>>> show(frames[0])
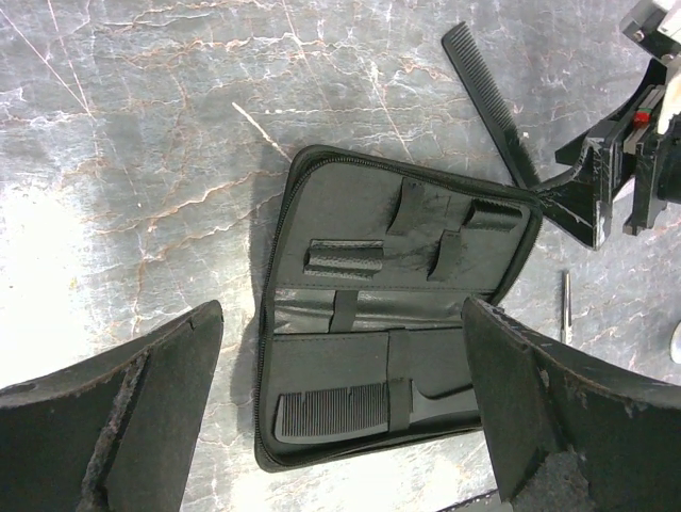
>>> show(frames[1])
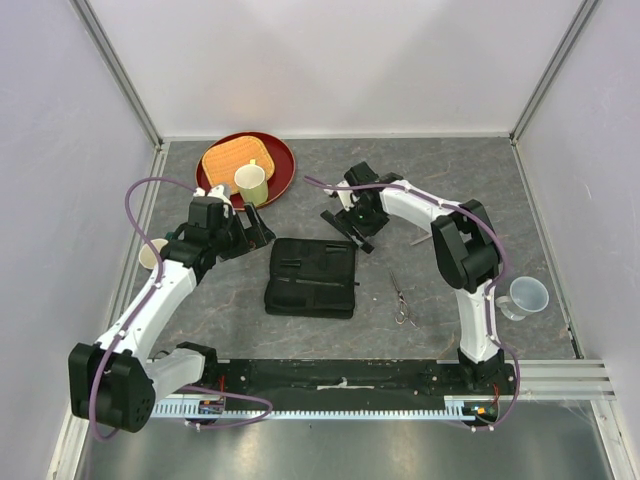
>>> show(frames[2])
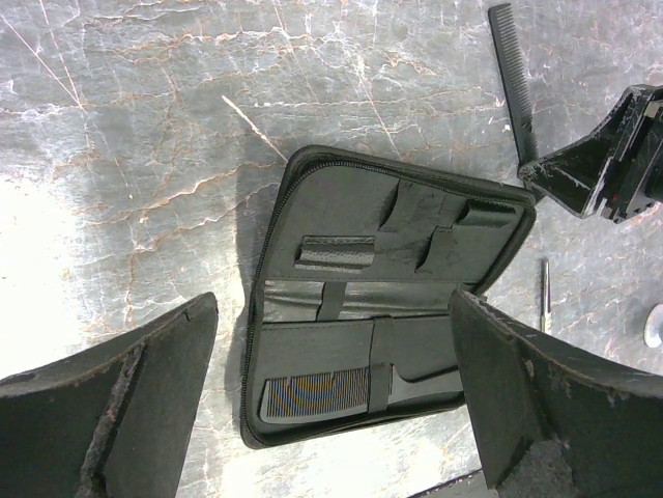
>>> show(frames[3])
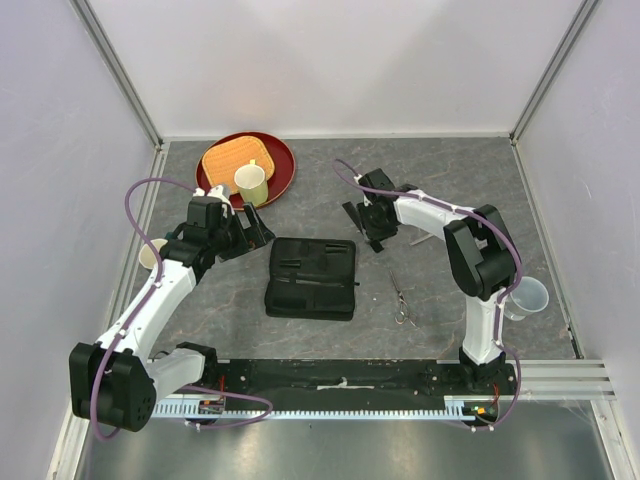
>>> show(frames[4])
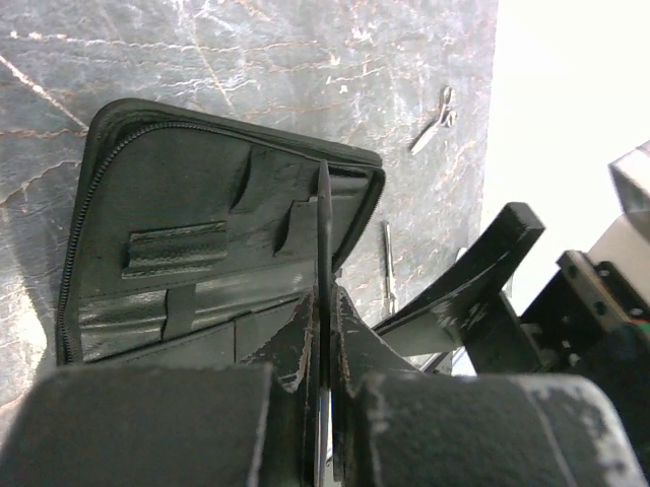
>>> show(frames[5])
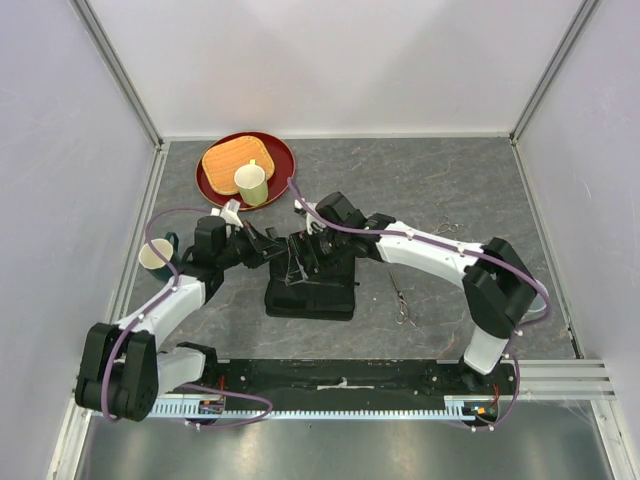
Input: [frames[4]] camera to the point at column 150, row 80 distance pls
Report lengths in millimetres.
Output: Its depth is about 199 millimeters.
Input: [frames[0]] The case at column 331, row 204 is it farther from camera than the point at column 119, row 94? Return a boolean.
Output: True
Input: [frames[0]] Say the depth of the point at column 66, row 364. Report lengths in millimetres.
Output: Somewhere near 224 millimeters.
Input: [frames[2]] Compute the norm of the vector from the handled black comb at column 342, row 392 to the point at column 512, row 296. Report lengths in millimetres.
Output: That's roughly 212 millimeters.
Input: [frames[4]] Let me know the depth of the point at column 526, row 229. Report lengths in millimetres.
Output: Estimated at 180 millimeters.
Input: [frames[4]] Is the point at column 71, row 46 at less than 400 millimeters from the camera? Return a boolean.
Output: True
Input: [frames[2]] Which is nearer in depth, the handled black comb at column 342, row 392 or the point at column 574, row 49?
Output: the handled black comb at column 342, row 392
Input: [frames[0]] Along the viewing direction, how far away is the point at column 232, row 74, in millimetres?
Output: Close to 242 millimeters.
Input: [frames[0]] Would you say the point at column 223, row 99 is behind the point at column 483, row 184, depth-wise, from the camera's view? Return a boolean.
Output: False
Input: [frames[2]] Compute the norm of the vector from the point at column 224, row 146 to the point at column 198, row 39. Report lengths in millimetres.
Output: Roughly 60 millimeters in a straight line.
